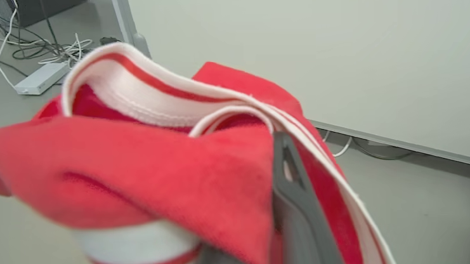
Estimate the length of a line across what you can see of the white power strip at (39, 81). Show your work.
Physical size: about 19.8 cm
Endpoints: (21, 94), (66, 63)
Size in pixels = sqrt((66 - 21)^2 + (94 - 63)^2) = 55 px
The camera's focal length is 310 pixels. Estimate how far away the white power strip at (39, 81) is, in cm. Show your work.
Depth = focal length * physical size / size in pixels = 310 * 19.8 / 55 = 111.6 cm
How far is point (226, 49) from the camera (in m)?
0.773
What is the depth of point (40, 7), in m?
1.601
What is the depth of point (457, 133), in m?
0.662
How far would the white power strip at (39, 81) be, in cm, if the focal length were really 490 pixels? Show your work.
Depth = focal length * physical size / size in pixels = 490 * 19.8 / 55 = 176.4 cm
